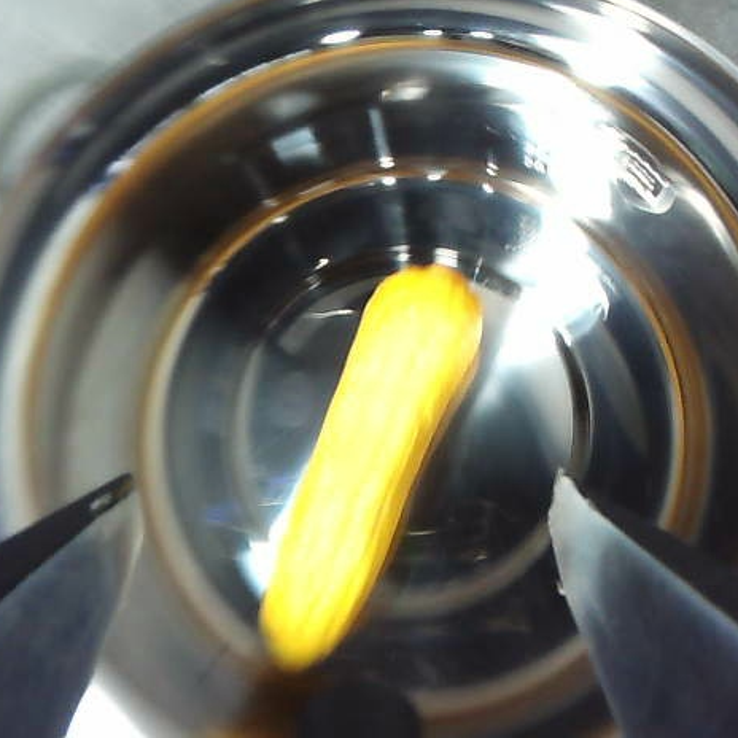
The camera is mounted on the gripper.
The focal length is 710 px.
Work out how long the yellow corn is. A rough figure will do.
14 centimeters
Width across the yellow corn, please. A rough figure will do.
3 centimeters
